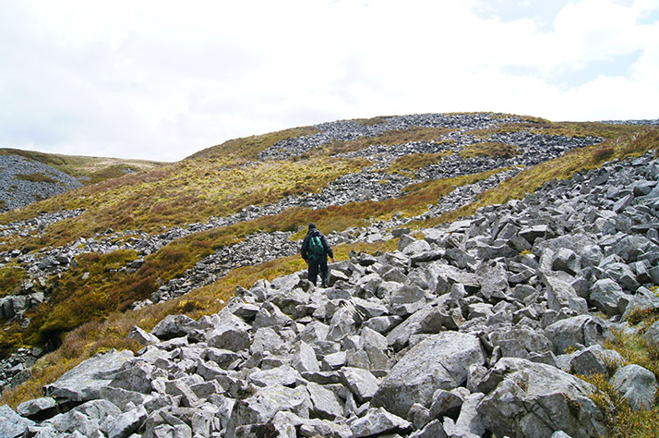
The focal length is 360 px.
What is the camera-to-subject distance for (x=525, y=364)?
18.0 ft

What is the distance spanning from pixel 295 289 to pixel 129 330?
5872 mm

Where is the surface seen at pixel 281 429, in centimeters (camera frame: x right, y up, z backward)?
(-69, -304, -526)

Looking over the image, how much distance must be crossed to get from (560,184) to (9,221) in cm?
5858

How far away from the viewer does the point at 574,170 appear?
22.6 metres

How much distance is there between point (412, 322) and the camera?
895 cm

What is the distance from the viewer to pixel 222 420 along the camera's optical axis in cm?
641

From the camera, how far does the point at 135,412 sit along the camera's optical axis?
6465mm

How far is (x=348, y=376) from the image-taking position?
700cm

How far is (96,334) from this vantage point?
13378mm

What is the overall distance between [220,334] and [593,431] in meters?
8.37

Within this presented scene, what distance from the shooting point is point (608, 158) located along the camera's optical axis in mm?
21986

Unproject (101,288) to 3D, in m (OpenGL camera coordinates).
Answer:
(-15.48, -4.74, -24.76)

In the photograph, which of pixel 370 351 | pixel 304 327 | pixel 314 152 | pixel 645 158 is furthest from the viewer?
pixel 314 152

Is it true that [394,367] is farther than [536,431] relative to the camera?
Yes

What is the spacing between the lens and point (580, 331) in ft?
21.1

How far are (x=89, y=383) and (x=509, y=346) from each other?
8628 mm

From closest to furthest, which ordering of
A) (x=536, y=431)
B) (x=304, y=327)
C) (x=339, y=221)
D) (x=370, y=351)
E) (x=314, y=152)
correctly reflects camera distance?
(x=536, y=431)
(x=370, y=351)
(x=304, y=327)
(x=339, y=221)
(x=314, y=152)

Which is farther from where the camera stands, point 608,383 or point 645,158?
point 645,158

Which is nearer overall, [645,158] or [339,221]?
[645,158]

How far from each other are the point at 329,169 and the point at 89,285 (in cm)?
3819

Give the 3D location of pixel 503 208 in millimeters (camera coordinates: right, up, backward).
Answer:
(9413, 578, -19326)

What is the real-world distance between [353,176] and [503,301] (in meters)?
42.7
